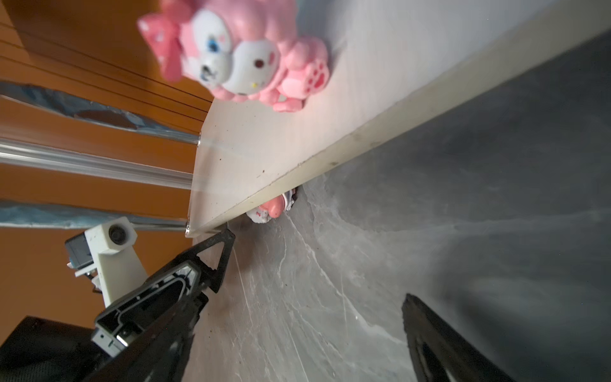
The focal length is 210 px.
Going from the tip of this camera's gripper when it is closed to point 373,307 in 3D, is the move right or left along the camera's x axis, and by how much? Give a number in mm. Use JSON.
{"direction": "right", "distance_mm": 47}

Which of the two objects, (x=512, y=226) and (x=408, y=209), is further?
(x=408, y=209)

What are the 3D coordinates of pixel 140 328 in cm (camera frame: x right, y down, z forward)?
(-12.9, 11.0, 17.5)

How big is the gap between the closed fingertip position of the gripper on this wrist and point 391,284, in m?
0.06

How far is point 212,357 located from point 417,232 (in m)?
0.41

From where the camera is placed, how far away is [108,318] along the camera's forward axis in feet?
0.55

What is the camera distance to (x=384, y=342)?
12.1 centimetres

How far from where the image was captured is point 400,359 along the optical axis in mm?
113

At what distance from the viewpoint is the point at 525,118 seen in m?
0.09

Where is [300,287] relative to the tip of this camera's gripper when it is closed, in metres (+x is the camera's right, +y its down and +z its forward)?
(0.003, 0.036, 0.098)

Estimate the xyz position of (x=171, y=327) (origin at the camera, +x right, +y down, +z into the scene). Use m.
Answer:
(-0.046, 0.048, 0.078)

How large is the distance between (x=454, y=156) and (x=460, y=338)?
75mm

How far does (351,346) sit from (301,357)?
0.06m

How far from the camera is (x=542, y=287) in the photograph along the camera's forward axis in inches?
3.03

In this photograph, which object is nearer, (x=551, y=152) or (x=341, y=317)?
(x=551, y=152)

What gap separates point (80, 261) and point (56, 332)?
0.227 feet

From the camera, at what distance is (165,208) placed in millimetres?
714

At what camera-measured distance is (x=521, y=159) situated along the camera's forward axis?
0.09m

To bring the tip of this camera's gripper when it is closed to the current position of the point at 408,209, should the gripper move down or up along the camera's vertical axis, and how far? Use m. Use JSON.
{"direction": "up", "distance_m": 0.037}

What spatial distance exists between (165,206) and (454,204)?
0.81 metres

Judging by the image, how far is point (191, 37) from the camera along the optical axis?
0.07 meters

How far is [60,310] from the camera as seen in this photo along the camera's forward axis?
0.53m

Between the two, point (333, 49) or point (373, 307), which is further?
point (373, 307)

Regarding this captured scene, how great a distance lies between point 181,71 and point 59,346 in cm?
28.3

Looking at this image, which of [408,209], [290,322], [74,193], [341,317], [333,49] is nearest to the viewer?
[333,49]

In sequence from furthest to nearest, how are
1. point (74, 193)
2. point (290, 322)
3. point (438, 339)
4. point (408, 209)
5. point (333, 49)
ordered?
point (74, 193) → point (290, 322) → point (408, 209) → point (333, 49) → point (438, 339)

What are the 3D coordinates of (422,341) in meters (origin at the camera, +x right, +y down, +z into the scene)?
(0.047, 0.056, 0.081)
